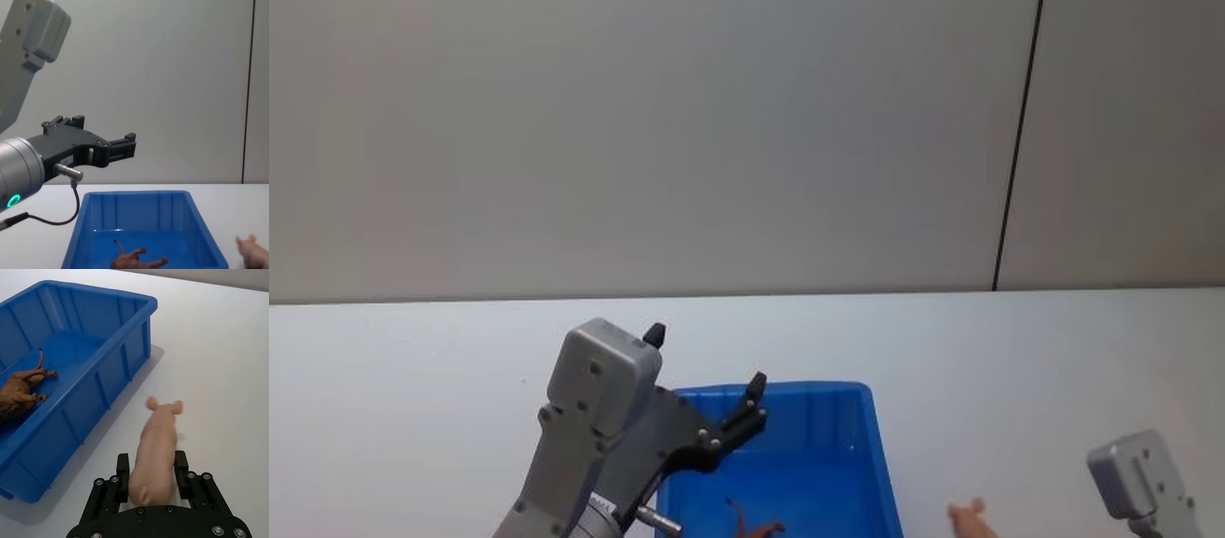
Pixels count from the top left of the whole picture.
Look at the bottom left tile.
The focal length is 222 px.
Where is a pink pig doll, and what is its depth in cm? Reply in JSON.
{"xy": [157, 448], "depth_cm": 16.2}
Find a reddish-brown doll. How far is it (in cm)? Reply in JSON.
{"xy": [6, 401], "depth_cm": 21.0}
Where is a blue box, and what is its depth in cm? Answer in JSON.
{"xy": [102, 294], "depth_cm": 27.2}
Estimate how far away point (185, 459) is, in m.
0.163
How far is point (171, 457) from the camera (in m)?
0.163
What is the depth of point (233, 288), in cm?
41.2
